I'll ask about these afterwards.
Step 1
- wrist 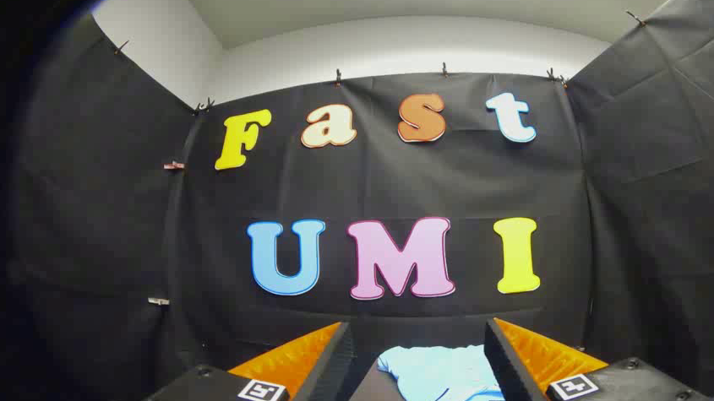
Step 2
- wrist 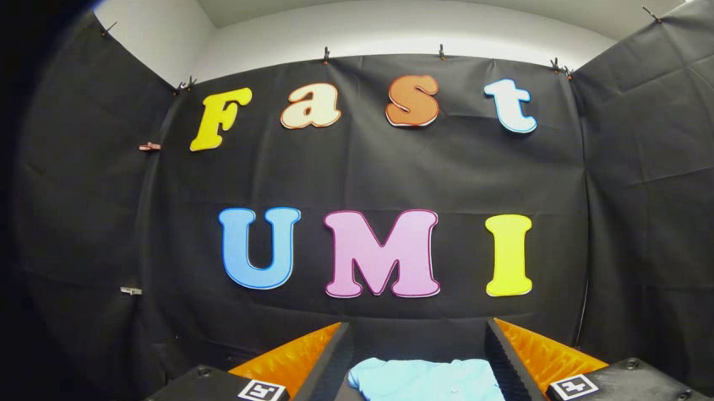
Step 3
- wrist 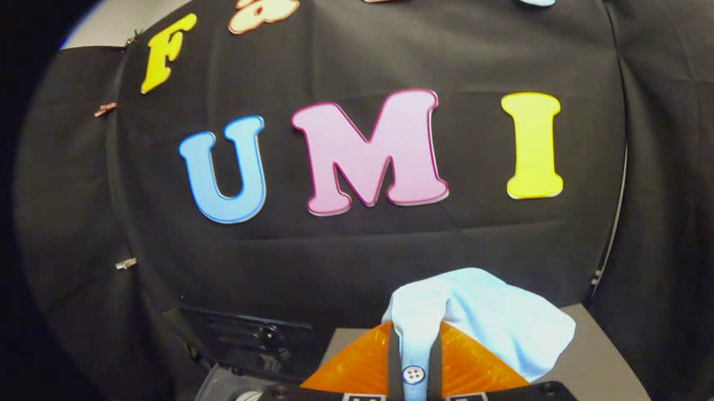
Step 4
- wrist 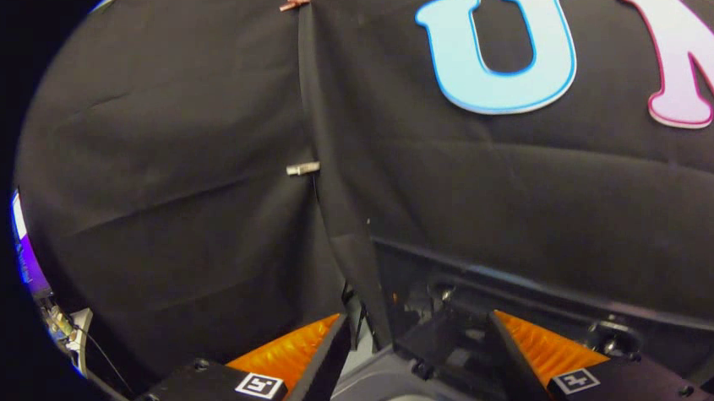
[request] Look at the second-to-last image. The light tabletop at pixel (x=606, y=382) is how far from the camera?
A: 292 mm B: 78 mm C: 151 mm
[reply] C
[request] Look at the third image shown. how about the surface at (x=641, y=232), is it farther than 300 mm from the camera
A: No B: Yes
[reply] B
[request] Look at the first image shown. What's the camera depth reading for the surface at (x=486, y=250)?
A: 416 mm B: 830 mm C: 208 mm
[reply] B
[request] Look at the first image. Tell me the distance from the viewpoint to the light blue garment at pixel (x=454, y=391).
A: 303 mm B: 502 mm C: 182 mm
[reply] A
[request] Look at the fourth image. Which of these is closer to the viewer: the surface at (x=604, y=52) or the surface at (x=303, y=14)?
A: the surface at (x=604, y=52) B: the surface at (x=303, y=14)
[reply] A
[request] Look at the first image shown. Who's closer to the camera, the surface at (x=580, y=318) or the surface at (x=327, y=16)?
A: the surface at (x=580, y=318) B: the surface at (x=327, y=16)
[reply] A
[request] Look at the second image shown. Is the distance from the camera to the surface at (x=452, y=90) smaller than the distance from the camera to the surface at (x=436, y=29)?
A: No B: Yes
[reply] B
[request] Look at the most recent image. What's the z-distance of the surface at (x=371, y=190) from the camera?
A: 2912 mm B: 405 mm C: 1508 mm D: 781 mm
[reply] D
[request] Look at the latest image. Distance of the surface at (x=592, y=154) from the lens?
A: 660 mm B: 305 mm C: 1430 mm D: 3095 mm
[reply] B
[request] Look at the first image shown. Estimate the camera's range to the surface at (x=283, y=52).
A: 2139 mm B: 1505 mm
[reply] A
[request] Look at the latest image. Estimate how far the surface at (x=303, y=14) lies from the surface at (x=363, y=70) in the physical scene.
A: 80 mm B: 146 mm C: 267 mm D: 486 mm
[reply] D
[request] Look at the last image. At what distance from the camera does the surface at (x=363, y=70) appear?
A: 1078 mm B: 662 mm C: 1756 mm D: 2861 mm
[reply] B
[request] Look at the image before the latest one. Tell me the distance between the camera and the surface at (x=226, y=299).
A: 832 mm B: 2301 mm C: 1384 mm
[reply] A
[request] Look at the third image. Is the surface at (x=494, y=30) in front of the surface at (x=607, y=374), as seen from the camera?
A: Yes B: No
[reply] B
